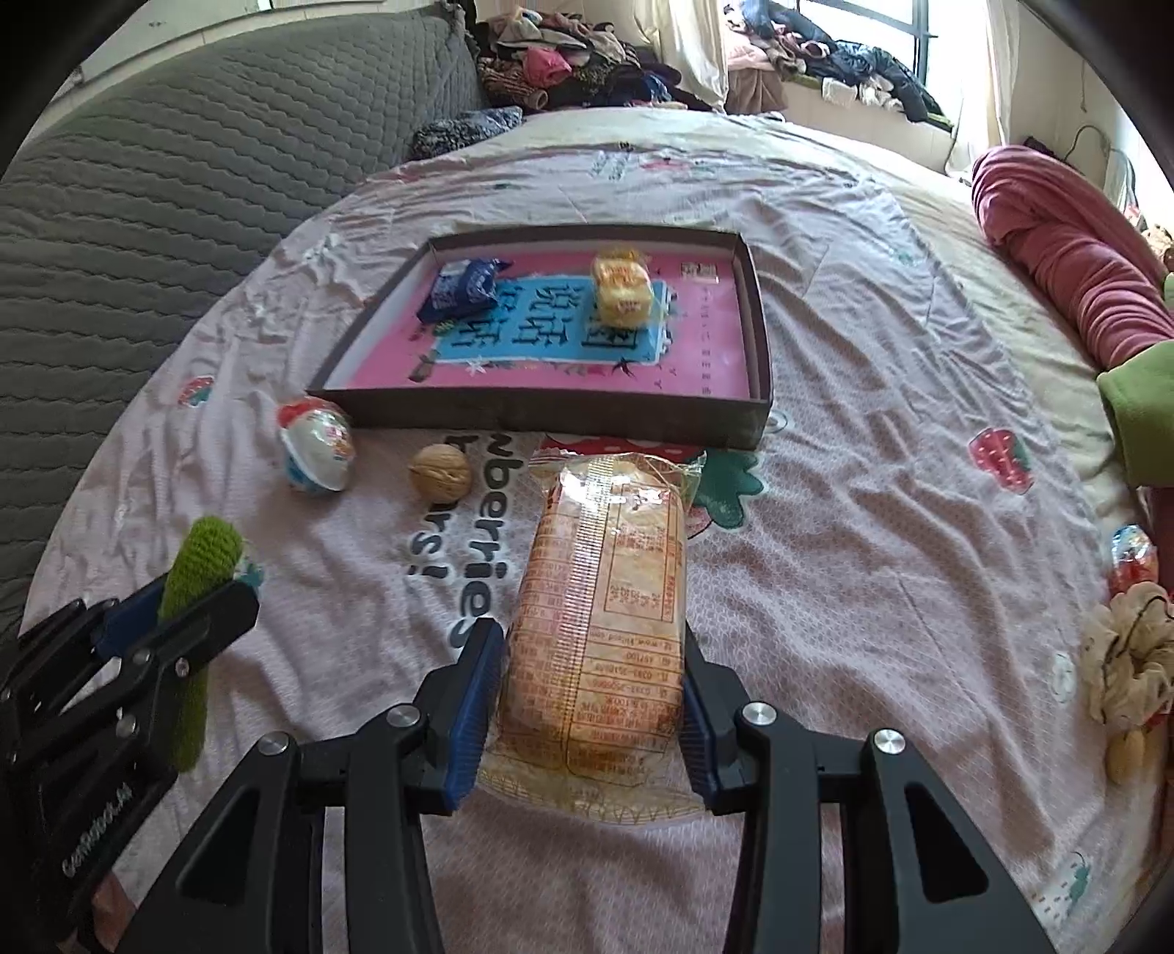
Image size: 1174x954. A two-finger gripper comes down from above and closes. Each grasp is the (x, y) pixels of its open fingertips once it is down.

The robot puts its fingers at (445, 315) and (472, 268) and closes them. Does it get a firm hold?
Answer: Yes

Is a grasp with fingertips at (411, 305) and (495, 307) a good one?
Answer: No

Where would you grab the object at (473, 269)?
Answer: [[427, 288], [510, 288]]

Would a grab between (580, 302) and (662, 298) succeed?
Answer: Yes

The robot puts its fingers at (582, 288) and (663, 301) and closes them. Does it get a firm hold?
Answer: Yes

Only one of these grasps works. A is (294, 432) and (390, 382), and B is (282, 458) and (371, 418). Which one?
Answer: B

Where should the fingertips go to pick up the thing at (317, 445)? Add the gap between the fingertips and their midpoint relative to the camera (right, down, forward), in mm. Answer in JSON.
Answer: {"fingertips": [[273, 472], [381, 425]], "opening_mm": 86, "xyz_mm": [-165, -41, 251]}

